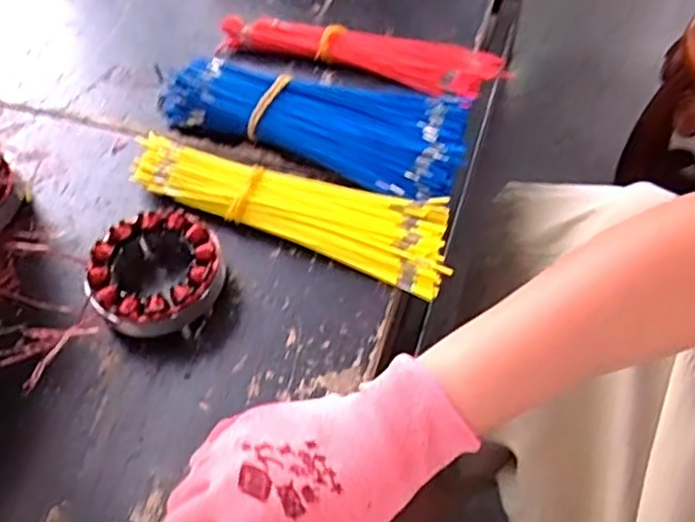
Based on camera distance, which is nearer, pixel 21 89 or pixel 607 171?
pixel 21 89

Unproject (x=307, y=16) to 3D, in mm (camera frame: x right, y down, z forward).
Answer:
(-39, -238, 666)

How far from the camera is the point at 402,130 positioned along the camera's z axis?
51.7 cm

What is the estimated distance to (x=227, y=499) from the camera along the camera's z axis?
0.287 m

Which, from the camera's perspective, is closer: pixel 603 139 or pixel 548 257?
pixel 548 257

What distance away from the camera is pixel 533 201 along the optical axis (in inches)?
23.19

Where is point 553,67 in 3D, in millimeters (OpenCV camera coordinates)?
(396, -372, 1317)

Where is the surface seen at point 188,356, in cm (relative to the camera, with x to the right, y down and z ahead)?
(-10.2, 6.1, 44.0)

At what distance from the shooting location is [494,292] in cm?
57.4

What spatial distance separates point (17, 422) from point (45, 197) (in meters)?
0.184

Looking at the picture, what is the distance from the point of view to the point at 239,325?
1.484 ft

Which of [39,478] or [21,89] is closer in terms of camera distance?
[39,478]

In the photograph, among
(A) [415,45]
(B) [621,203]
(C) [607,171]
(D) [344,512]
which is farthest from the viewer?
(C) [607,171]

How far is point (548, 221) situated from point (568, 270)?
9.23 inches

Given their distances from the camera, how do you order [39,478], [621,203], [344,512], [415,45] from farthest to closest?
[415,45], [621,203], [39,478], [344,512]

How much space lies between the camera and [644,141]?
0.949 metres

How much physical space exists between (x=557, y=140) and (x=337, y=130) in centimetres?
84.3

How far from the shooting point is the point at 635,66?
4.593ft

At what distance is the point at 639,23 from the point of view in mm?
1805

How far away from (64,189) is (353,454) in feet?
1.141

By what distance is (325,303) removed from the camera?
45.9 centimetres

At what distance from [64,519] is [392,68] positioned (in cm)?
41.7

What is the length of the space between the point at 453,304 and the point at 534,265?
8.1 cm
